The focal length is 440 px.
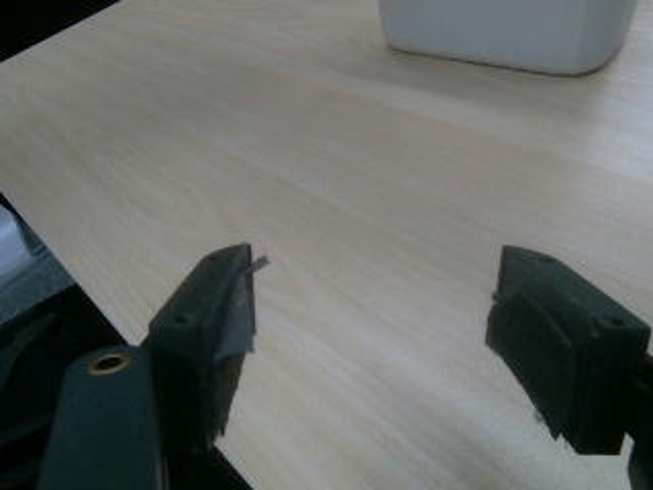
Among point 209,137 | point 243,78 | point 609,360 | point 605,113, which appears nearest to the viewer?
point 609,360

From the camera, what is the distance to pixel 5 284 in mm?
1151

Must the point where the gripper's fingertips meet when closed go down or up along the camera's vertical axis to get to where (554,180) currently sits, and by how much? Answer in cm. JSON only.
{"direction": "up", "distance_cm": 3.8}

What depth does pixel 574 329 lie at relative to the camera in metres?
0.073

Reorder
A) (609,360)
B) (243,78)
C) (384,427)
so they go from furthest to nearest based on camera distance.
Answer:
(243,78) → (384,427) → (609,360)

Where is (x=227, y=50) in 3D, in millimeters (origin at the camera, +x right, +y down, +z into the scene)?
(-82, -161, 366)

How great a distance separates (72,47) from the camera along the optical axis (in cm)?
44.3

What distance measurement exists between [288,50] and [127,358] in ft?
1.055

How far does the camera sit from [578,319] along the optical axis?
7.2 centimetres

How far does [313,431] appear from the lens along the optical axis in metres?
0.152

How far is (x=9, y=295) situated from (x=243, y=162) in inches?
46.35

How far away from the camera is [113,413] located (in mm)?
59

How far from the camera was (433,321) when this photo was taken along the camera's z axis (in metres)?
0.169

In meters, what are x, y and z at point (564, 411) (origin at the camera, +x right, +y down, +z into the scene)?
(0.041, 0.029, 0.075)

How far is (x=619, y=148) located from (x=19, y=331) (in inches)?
17.23

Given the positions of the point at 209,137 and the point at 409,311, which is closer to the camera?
the point at 409,311

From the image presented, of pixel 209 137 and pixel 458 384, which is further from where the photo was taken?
pixel 209 137

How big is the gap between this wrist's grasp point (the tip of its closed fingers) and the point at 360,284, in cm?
7.6

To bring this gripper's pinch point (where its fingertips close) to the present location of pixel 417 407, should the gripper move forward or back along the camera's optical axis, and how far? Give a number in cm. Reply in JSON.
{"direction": "forward", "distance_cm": 3.7}

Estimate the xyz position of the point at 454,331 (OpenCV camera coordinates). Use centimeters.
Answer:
(4.8, 3.2, 16.4)

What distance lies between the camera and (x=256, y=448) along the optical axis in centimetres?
15.2

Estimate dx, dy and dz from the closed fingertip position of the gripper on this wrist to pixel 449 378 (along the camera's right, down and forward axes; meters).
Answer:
(0.032, 0.038, 0.041)

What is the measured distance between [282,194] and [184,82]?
0.563ft

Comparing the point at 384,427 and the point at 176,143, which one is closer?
the point at 384,427

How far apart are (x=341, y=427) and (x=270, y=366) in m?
0.037

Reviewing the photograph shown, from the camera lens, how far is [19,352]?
13.26 inches

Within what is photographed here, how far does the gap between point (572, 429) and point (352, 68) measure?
278 millimetres
